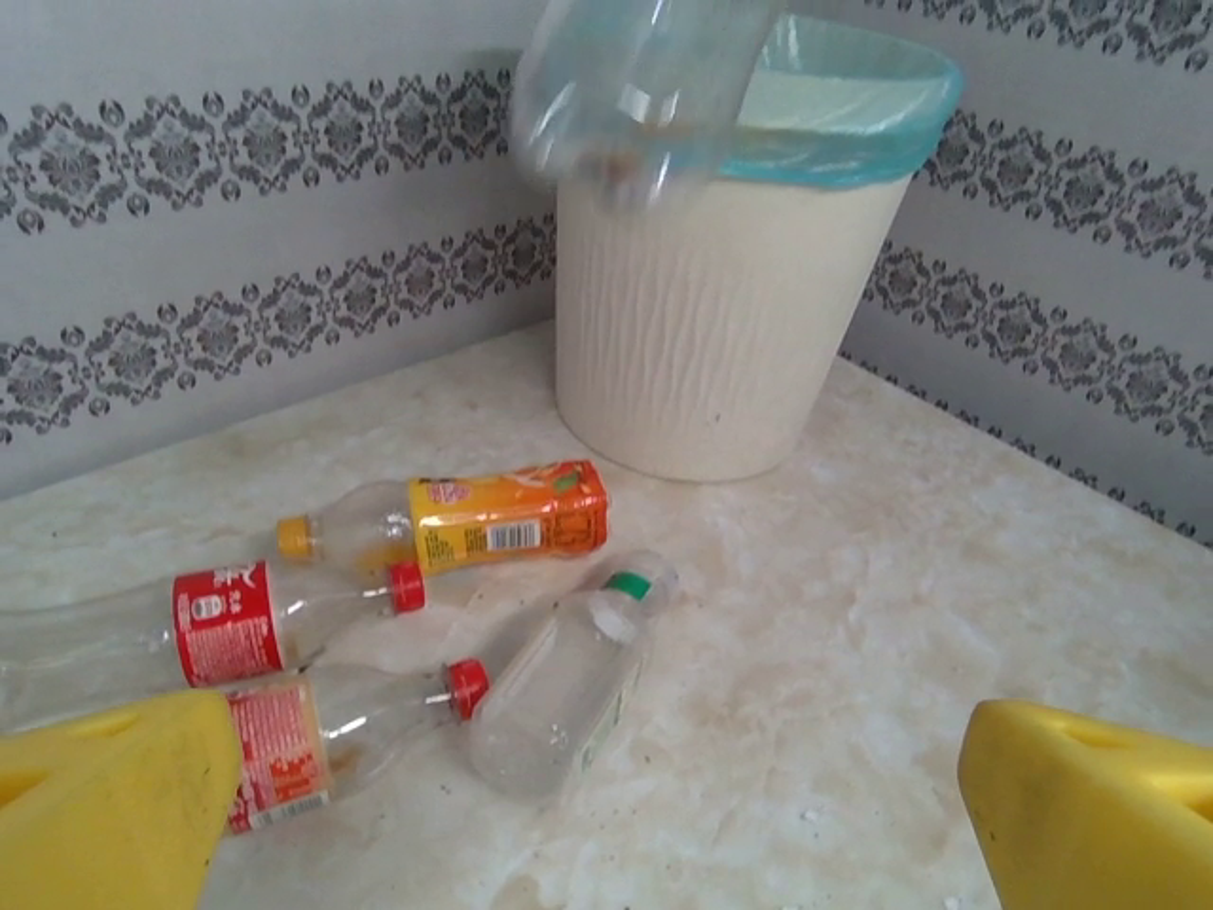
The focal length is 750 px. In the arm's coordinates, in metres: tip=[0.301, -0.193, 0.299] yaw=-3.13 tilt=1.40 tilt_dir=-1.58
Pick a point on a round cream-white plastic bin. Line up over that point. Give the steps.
Round cream-white plastic bin: at (721, 342)
Where the gripper would land: below the picture
Gap right in the picture ≈ 0.100 m
Gap up in the picture ≈ 0.405 m
Picture right, in the arm's axes = (cos(yaw), sin(yaw)) = (cos(-3.13), sin(-3.13)) = (-1.000, -0.012)
Picture up, in the arm's axes = (-sin(yaw), cos(yaw)) = (0.012, -1.000)
Move = gap right × picture right + gap up × picture up = 0.100 × (-1.000, -0.012) + 0.405 × (0.012, -1.000) = (-0.095, -0.406) m
Target = tip + move = (0.301, -0.193) + (-0.095, -0.406) = (0.206, -0.599) m
Length of the move = √((-0.095)² + (-0.406)²) = 0.417 m
Lined up before moving (within 0.02 m)? 0.417 ≥ 0.02, so no
